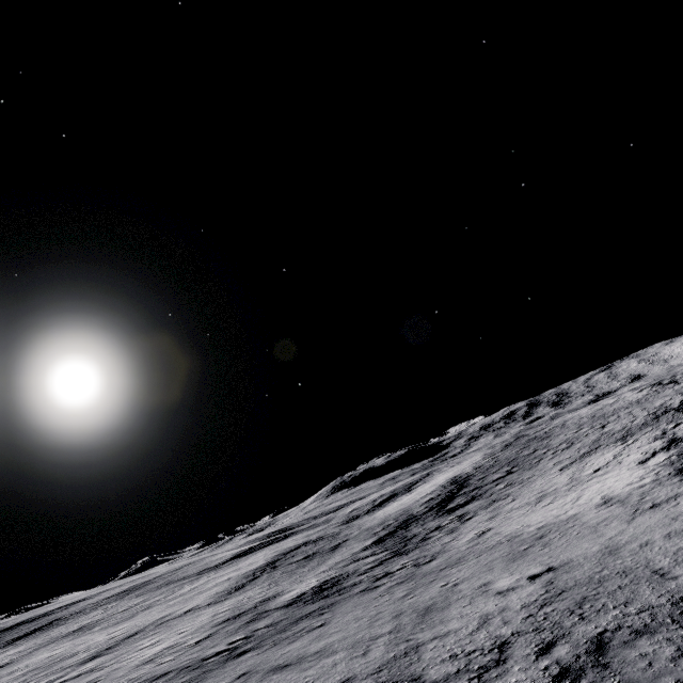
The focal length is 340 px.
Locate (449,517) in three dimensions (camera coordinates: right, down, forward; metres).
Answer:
(8.00, 12.97, 25.23)

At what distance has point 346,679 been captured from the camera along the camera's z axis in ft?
29.7

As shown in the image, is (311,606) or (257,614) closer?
(311,606)

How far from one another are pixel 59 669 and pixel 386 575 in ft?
73.7

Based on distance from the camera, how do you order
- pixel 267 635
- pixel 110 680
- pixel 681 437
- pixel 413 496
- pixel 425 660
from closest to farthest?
pixel 425 660, pixel 267 635, pixel 110 680, pixel 681 437, pixel 413 496

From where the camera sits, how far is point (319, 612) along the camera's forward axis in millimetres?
15016

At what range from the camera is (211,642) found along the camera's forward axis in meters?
15.6

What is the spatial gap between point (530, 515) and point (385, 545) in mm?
10603

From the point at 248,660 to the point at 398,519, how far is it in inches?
831

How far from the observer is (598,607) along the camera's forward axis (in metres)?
8.34

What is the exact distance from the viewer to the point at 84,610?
49562mm

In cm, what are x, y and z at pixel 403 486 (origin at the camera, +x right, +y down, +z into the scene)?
(1016, 2353, 5556)

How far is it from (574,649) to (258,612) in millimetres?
16482

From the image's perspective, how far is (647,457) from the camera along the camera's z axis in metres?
20.1

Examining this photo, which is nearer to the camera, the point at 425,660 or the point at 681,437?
the point at 425,660

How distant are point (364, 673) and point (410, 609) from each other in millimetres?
3638

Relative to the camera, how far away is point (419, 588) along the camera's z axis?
13836mm

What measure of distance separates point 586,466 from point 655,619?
764 inches

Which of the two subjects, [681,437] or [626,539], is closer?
[626,539]

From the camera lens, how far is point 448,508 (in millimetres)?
27812

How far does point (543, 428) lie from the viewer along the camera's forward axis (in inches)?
1948

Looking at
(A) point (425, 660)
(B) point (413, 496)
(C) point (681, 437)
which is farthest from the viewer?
(B) point (413, 496)

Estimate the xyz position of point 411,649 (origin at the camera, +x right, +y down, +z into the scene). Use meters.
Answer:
(1.94, 8.53, 9.46)
